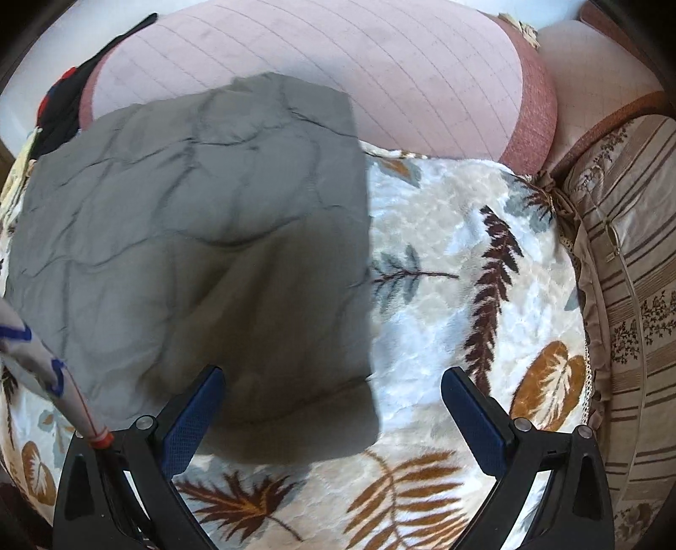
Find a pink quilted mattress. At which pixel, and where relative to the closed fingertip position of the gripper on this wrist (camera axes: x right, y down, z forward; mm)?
(338, 76), offset (4, -269, 81)

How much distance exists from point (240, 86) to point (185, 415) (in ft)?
0.76

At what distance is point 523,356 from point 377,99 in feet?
1.02

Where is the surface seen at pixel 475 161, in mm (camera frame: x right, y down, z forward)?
(190, -175, 279)

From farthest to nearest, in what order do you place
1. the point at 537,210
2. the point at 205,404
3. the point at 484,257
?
1. the point at 537,210
2. the point at 484,257
3. the point at 205,404

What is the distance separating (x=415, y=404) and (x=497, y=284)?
0.447 ft

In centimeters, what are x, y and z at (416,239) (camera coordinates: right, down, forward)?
(7.8, -5.0, 23.5)

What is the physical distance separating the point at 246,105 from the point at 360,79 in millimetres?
140

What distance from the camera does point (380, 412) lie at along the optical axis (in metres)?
0.18

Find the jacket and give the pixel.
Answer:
[190, 237]

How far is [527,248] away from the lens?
23.6cm

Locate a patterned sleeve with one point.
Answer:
(25, 351)

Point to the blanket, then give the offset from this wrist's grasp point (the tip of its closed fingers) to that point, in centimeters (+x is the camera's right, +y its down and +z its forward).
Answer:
[456, 296], offset (10.7, -3.2, 8.2)

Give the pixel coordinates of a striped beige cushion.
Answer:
[625, 262]

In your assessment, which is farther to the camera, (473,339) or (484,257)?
(484,257)

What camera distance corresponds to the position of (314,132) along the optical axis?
0.542ft

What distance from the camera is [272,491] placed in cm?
16.5

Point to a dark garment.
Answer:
(64, 106)

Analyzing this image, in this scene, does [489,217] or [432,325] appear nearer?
[432,325]

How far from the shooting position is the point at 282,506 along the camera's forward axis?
0.16 m

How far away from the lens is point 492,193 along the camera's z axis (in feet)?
0.85

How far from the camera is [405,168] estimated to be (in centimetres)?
27.9

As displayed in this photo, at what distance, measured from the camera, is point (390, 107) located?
238 millimetres
